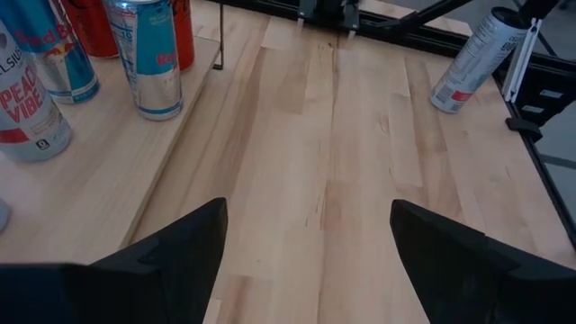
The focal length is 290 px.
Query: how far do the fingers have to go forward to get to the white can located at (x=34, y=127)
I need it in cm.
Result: about 14.7 centimeters
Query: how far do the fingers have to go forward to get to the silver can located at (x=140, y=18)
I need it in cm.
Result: about 16.6 centimeters
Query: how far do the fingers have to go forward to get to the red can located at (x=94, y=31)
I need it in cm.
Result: about 27.3 centimeters
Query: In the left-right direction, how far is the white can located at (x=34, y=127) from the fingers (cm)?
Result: 23.1 centimeters left
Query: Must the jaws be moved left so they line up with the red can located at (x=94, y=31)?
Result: yes
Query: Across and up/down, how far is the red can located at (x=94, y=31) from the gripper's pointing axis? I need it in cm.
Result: 24.0 centimeters left, 8.7 centimeters up
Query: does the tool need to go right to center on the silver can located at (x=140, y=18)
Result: no
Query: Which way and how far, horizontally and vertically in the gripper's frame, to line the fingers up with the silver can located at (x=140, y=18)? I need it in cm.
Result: 13.3 centimeters left, 8.8 centimeters up
